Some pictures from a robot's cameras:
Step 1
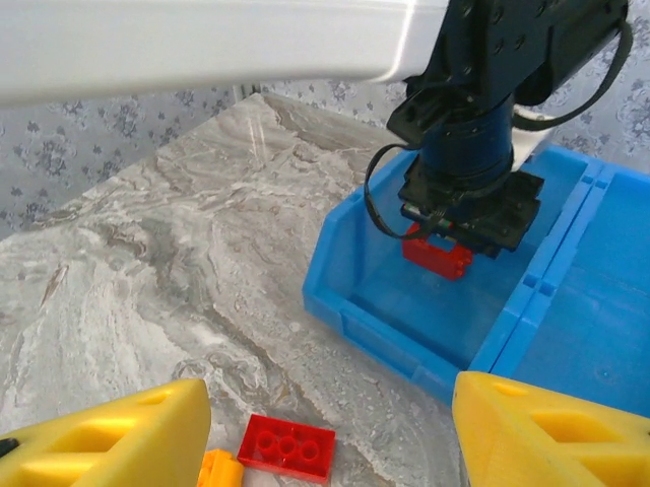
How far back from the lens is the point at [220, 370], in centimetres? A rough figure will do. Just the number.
34

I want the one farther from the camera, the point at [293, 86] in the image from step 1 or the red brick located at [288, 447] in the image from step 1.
point at [293, 86] in the image from step 1

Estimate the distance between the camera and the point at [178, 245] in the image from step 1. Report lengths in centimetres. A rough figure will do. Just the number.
45

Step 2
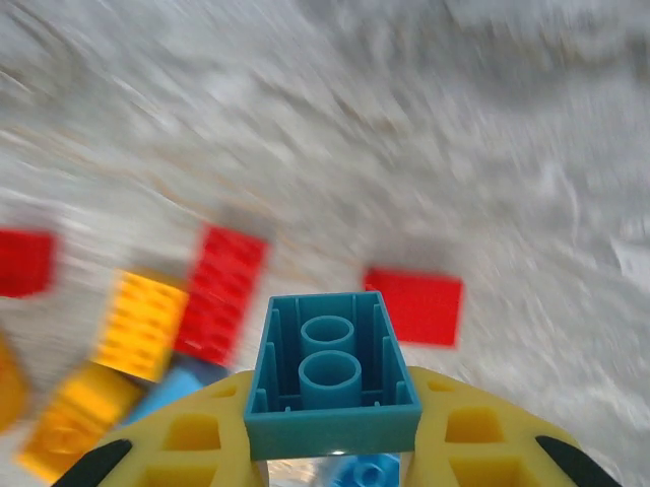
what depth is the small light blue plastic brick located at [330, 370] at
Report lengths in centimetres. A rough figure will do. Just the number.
9

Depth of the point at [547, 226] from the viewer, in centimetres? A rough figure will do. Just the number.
21

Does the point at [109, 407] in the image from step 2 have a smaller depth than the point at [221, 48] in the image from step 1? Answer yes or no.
no

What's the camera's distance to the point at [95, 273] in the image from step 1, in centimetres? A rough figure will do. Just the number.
42

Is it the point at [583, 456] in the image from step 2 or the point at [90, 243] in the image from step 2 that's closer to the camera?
point at [583, 456] in the image from step 2

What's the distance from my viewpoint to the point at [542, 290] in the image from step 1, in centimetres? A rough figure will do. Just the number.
26

